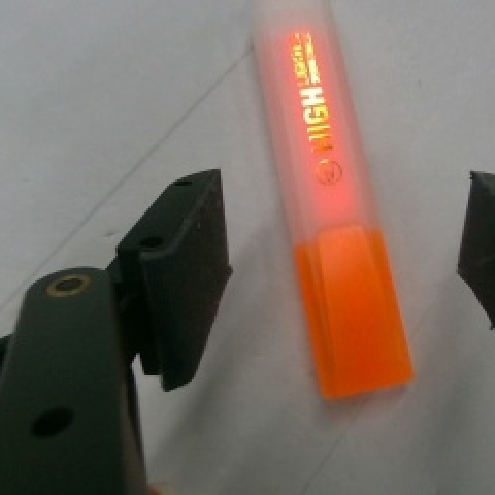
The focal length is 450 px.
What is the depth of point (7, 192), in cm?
12.3
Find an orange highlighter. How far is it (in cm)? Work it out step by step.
Pixel: (341, 258)
Edge pixels: (282, 202), (367, 185)
Size in the image = sqrt((367 - 282)**2 + (202 - 185)**2) = 87 px
True size ~ 2.3 cm
Depth = focal length * true size / size in the image = 450 * 2.3 / 87 = 11.9 cm
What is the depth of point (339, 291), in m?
0.109
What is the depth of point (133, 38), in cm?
13.7
